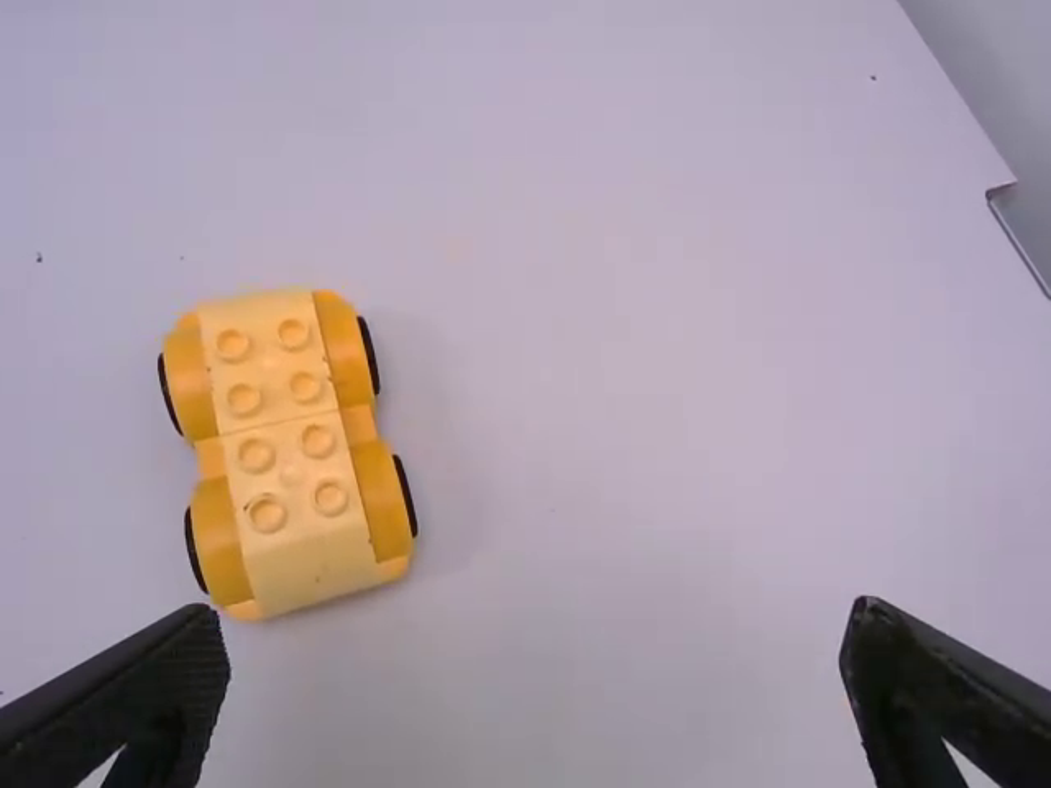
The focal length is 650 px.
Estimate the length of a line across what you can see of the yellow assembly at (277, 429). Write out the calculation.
Real size ~ 8.9 cm
Edges: (248, 295), (316, 602)
Size in pixels = sqrt((316 - 248)**2 + (602 - 295)**2) = 314 px
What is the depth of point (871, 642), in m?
0.087
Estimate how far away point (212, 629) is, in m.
0.093
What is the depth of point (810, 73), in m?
0.329
